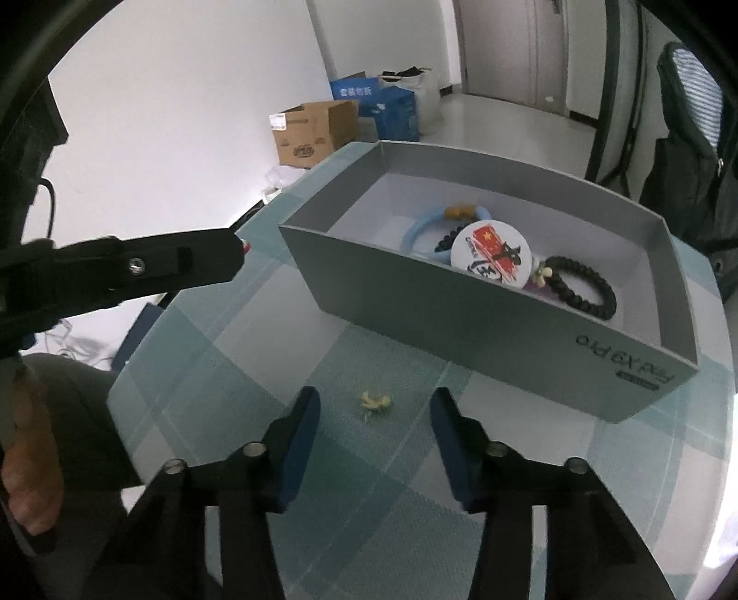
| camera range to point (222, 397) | 0.141 m. |
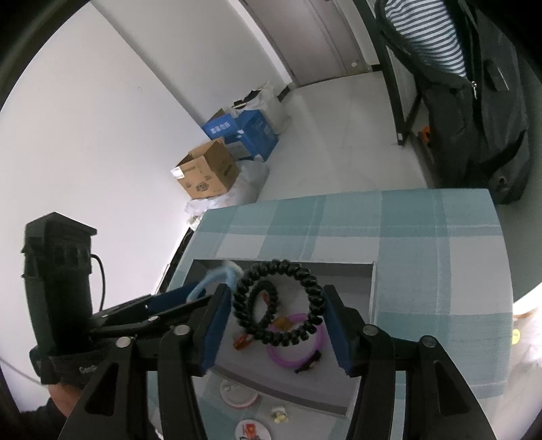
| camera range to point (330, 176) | 0.892 m. |
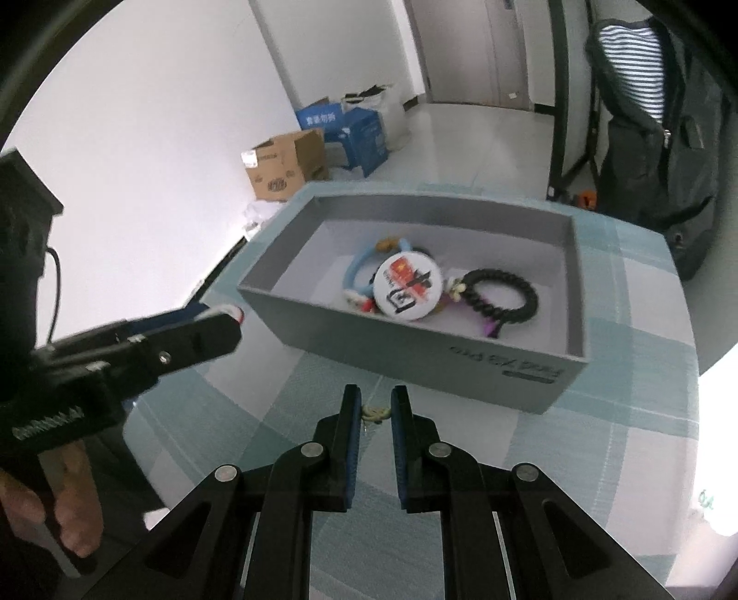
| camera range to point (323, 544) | 0.115 m. |
